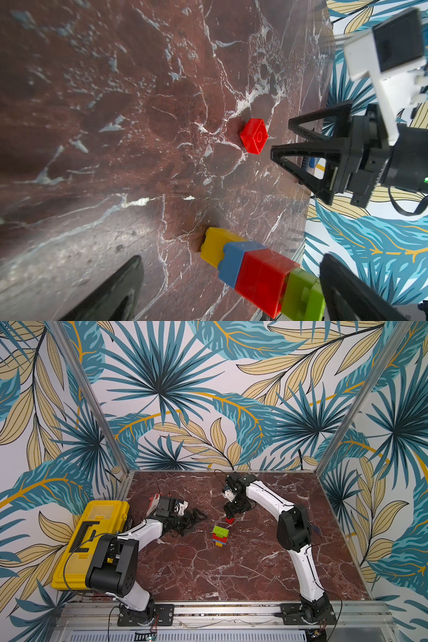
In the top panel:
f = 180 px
In the gripper's camera frame, the direction toward the loose red brick at pixel (x=254, y=135) is up.
The forward distance from the fingertips along the approach axis to the loose red brick at pixel (x=254, y=135) is 15.4 centimetres.
With respect to the fingers, the red block at pixel (x=253, y=272) is located on the right.
The TCP must translate sideways to align with the loose red brick at pixel (x=254, y=135), by 2.9 centimetres to the right.
